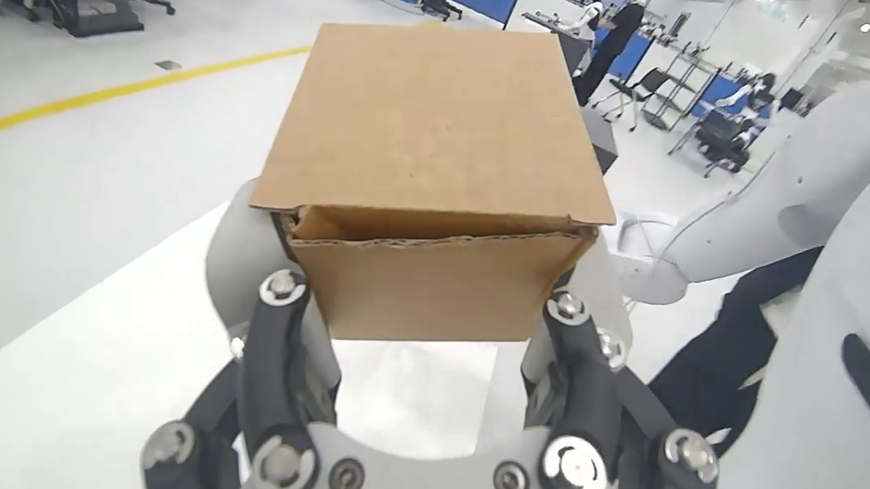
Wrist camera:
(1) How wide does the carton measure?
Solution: about 0.084 metres
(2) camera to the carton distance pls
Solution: about 0.096 metres
